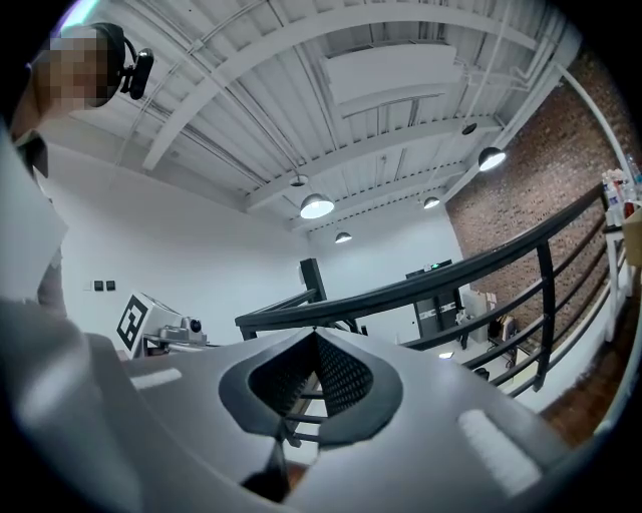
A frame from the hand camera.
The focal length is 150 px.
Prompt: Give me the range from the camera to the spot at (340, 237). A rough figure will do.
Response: 4.5 metres

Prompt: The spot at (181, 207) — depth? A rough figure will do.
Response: 1.6 metres

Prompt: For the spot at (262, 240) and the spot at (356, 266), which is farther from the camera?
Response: The spot at (356, 266)

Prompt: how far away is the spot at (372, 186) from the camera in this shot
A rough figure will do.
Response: 3.8 metres

